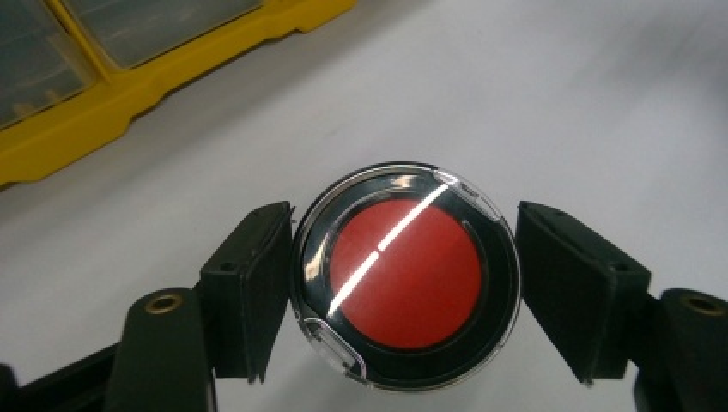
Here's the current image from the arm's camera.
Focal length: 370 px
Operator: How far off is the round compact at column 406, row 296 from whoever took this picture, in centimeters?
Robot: 8.2 cm
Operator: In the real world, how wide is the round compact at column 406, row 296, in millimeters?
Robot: 50 mm
